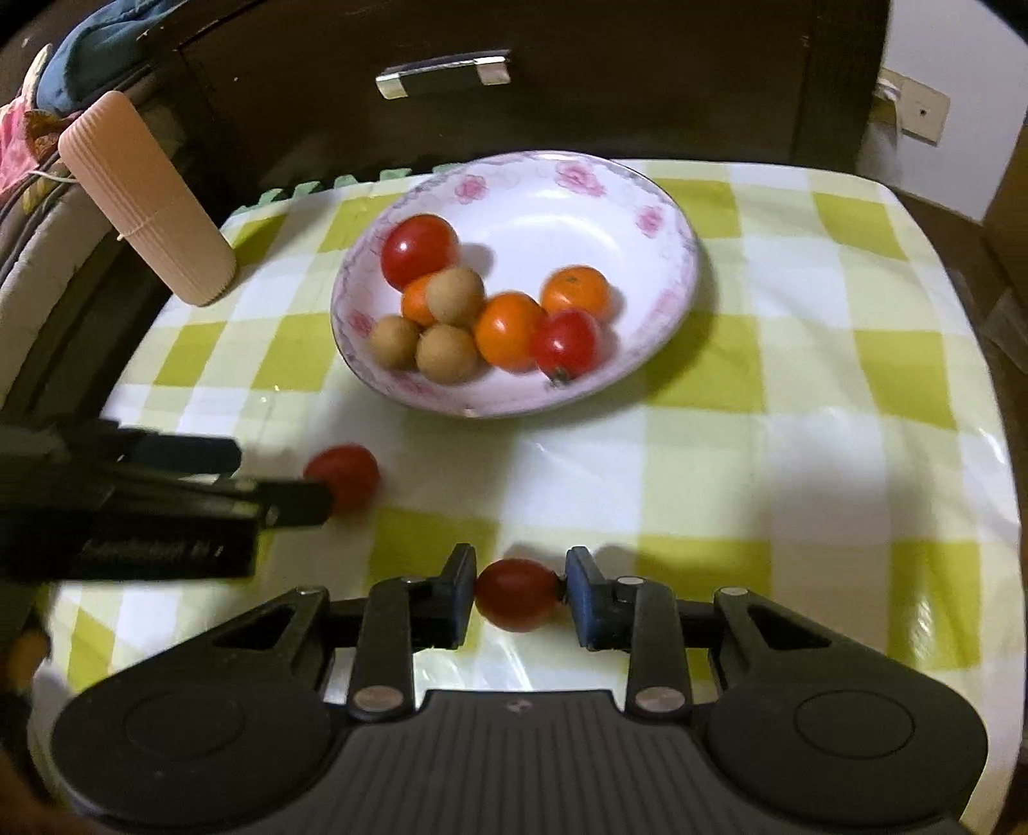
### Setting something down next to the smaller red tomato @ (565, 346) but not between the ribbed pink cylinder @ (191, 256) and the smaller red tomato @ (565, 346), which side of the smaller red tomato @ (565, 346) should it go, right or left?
right

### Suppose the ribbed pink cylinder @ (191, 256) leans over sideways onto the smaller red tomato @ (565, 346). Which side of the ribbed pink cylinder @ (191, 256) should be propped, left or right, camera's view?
right

